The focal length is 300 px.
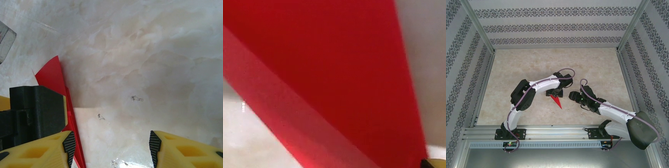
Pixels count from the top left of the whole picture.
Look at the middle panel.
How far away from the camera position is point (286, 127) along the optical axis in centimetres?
11.5

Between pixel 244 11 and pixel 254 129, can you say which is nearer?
pixel 244 11

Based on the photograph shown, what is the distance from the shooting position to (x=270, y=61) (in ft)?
0.344

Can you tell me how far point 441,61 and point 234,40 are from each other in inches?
2.73

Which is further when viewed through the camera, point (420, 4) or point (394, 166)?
point (394, 166)

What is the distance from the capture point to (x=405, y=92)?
0.101 metres

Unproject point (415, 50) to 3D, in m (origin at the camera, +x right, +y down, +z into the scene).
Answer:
(0.025, -0.011, 0.096)

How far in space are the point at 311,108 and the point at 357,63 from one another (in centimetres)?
2.4

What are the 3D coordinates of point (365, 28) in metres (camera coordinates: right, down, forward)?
(0.010, -0.017, 0.094)

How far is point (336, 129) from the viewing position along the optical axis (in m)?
0.111

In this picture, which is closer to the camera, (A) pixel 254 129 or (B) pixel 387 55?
(B) pixel 387 55

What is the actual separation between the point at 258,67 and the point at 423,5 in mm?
59

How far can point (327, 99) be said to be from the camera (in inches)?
4.19

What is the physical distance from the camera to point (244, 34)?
0.335ft

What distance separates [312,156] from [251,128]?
0.087 feet

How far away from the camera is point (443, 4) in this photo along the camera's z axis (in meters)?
0.089

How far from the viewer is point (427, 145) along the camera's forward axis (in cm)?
10.9

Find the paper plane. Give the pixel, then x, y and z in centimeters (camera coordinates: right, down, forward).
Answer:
(308, 28), at (-0.9, -1.8, 9.7)
